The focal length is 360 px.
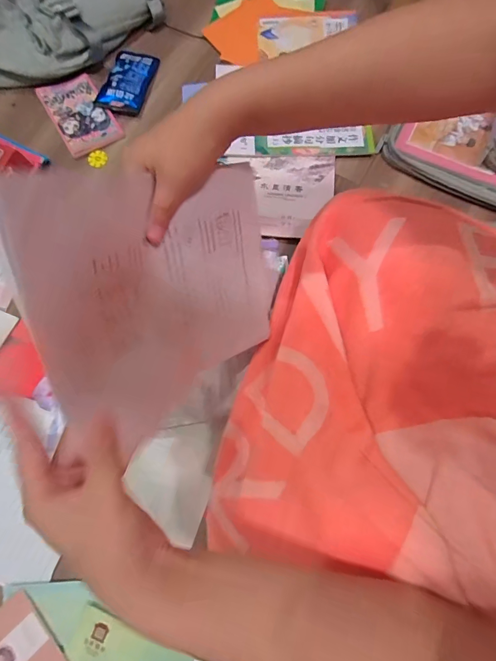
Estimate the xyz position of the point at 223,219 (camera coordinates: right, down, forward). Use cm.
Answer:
(-2.5, -11.1, 36.2)

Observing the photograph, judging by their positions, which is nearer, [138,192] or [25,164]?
[138,192]

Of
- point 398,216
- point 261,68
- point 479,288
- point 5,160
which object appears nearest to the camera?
point 261,68

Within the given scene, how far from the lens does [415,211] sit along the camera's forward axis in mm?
413

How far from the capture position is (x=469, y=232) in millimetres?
402

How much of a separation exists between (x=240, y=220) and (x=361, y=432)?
0.253 metres

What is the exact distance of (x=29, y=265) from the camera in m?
0.202

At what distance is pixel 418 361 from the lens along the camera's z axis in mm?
390

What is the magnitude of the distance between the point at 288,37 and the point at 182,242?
575mm

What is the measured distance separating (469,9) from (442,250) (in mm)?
201

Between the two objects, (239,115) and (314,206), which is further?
(314,206)

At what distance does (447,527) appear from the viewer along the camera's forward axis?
0.302 meters

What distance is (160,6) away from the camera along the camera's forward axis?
2.172ft

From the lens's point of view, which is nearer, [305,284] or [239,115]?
[239,115]

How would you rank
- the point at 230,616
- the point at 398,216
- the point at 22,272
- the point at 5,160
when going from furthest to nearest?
the point at 5,160, the point at 398,216, the point at 230,616, the point at 22,272

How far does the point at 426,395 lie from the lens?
39.6 cm

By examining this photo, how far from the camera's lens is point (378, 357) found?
0.399 meters

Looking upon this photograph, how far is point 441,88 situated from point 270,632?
0.402 m

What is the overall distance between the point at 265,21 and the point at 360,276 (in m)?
0.574

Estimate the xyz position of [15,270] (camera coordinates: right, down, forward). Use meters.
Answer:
(-0.126, -0.033, 0.196)

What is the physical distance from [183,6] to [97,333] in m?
0.732

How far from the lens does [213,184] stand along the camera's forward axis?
0.344 metres

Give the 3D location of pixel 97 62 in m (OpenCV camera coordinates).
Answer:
(-0.269, -0.478, 0.646)
